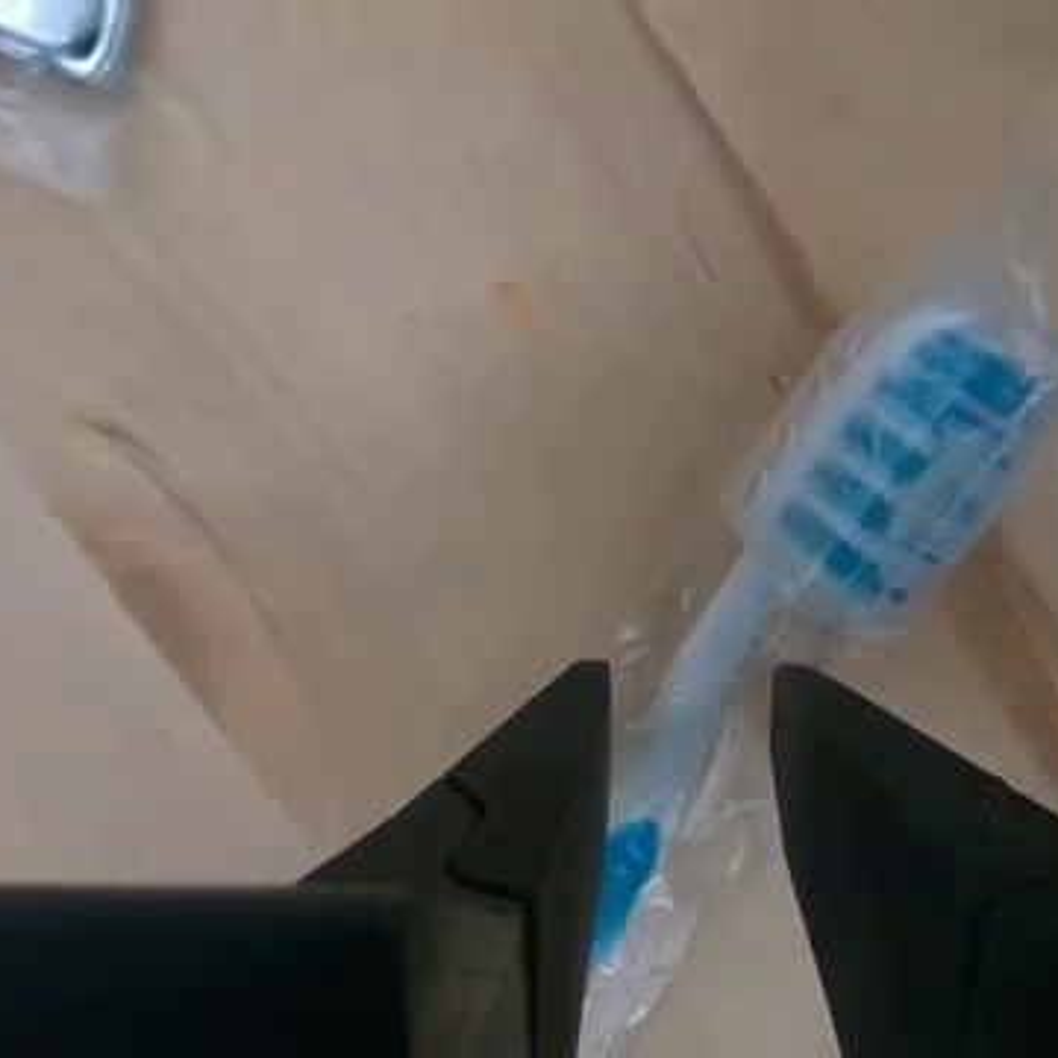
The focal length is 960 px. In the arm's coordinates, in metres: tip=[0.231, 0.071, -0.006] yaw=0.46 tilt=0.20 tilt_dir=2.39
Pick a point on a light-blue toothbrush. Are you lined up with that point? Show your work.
Light-blue toothbrush: at (883, 480)
Going straight down, the gripper lands at: (710, 677)
Offset right in the image ≈ 0.019 m
Offset up in the image ≈ 0.025 m
Image right, in the arm's axes = (cos(yaw), sin(yaw)) = (cos(0.46), sin(0.46)) = (0.896, 0.444)
Image up, in the arm's axes = (-sin(yaw), cos(yaw)) = (-0.444, 0.896)
Move = offset right · image right + offset up · image up = 0.019 · (0.896, 0.444) + 0.025 · (-0.444, 0.896) = (0.006, 0.031) m
Target = tip + move = (0.231, 0.071) + (0.006, 0.031) = (0.237, 0.102) m
Distance to move = √(0.006² + 0.031²) = 0.032 m
Lined up (within 0.02 m)? 0.032 ≥ 0.02, so no
